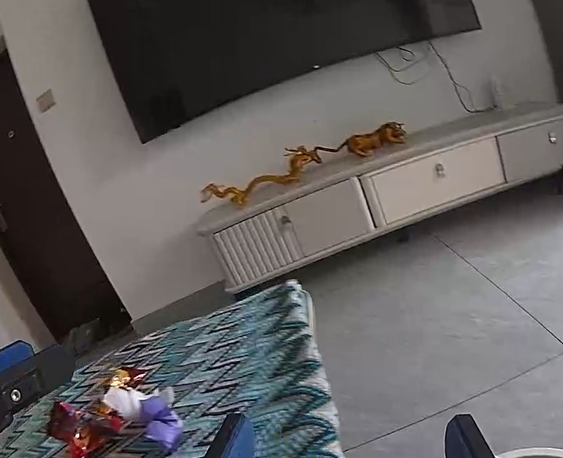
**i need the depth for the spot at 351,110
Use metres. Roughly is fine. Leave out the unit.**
1.8

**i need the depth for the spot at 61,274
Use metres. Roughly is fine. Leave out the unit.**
2.5

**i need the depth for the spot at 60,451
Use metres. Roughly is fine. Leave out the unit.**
0.4

